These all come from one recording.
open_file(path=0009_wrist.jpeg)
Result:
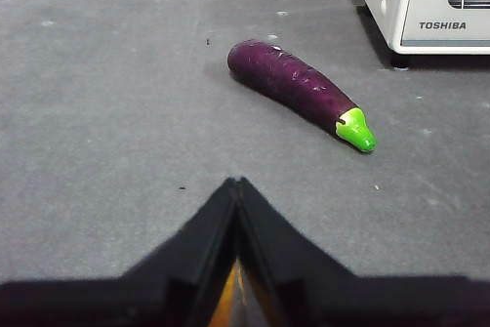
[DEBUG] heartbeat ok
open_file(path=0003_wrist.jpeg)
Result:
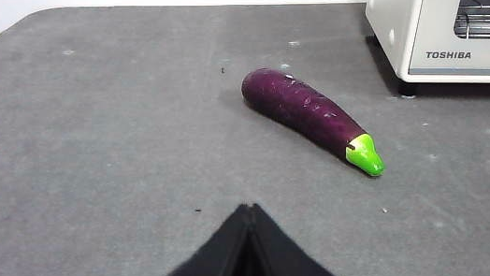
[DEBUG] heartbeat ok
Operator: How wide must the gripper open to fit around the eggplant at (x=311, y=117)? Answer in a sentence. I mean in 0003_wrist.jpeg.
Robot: A gripper closing on the eggplant at (x=311, y=117) needs an opening of about 40 mm.
